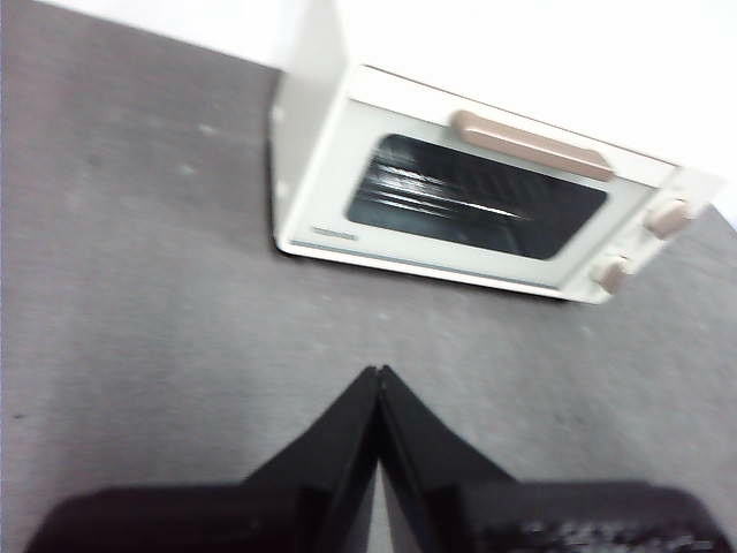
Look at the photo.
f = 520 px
* **depth order the point at (343, 453) vs the point at (12, 127) - farther:** point at (12, 127)
* **deeper of the point at (4, 455) and the point at (270, 285):** point at (270, 285)
* **the point at (96, 42) camera depth (inches):** 22
* **estimated depth of the point at (276, 294) (inches):** 17
* **measured depth of the point at (356, 372) (inches):** 16
* **range the point at (4, 455) to the point at (343, 453) (inches):** 11
* **Euclidean the point at (96, 42)–the point at (270, 285) (inches):** 14
